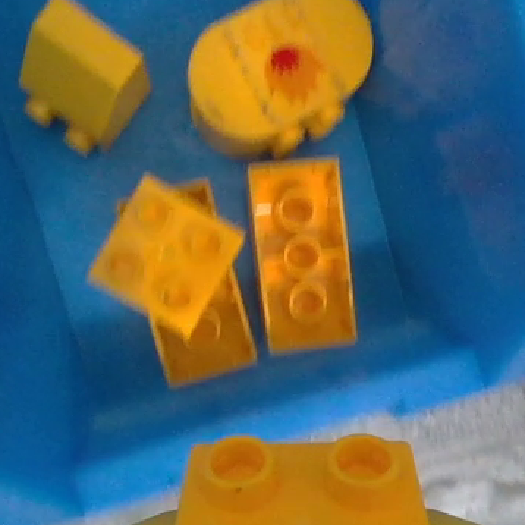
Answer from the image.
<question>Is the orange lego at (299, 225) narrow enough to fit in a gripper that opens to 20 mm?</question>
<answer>No.</answer>
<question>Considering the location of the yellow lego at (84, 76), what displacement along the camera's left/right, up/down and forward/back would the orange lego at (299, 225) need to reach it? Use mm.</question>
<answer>68 mm to the left, 43 mm up, 20 mm back.</answer>
